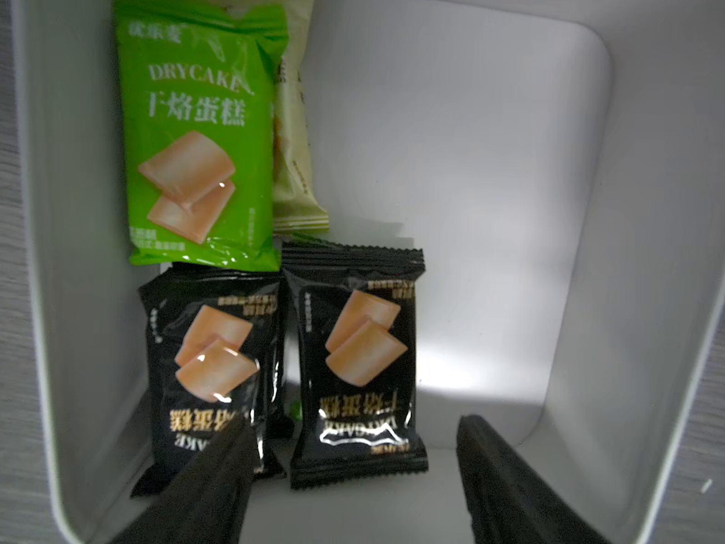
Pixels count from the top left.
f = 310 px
> Trimming the picture from its left side, which would disappear sooner: the green packet near x=200, y=52 or the black packet near x=358, y=438?
The green packet
> If the image were flipped vertically, which would be further left, the black packet near x=358, y=438 or the green packet near x=200, y=52?
The green packet
